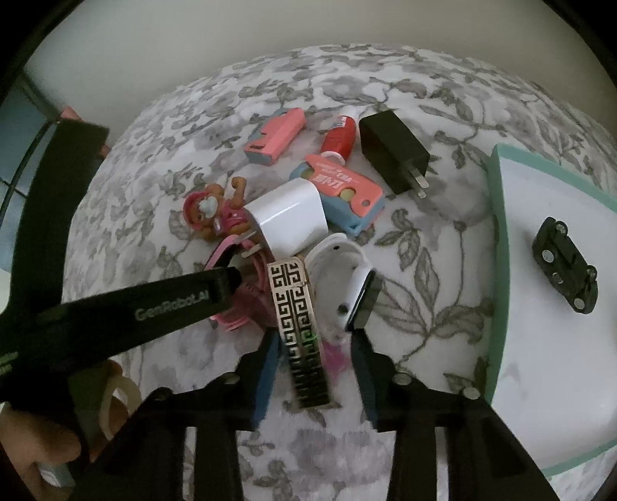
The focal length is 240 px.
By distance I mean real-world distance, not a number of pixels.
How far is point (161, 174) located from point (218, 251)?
0.217 meters

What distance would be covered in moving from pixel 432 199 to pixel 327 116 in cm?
13.7

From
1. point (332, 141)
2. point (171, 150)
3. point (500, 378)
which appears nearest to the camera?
point (500, 378)

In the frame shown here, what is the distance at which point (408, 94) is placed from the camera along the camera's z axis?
190 mm

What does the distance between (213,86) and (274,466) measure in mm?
575

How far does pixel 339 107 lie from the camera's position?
206mm

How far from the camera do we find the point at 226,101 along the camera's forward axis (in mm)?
287

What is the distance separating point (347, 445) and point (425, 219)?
0.158 m

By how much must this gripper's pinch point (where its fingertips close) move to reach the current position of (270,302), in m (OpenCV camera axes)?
(-0.026, -0.018, 0.010)

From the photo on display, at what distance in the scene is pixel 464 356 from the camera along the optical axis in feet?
0.381

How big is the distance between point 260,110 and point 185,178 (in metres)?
0.122

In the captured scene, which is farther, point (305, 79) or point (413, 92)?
point (305, 79)

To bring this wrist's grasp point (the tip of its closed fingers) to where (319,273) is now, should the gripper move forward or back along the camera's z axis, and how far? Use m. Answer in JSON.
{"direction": "forward", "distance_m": 0.023}

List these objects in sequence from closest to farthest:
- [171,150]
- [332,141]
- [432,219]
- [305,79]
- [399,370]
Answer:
[399,370] < [432,219] < [332,141] < [305,79] < [171,150]

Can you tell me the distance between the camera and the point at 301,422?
129 mm

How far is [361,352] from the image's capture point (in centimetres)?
9.8

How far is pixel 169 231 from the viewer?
216mm

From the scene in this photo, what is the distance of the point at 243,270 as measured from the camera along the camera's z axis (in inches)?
6.82

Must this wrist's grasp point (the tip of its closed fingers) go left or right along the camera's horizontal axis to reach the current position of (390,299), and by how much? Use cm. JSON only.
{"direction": "right", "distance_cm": 4.6}

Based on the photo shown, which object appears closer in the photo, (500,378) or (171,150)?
(500,378)

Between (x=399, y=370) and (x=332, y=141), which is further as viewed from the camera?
(x=332, y=141)

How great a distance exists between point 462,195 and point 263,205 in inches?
5.64

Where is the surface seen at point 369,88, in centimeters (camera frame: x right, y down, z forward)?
(6.4, -20.9, 20.5)

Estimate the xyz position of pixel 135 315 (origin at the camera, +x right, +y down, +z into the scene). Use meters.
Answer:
(-0.057, 0.014, 0.060)

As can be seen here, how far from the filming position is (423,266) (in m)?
0.141

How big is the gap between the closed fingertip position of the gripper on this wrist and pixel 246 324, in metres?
0.056

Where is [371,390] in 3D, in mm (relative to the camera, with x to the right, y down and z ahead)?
(21, 44, 77)
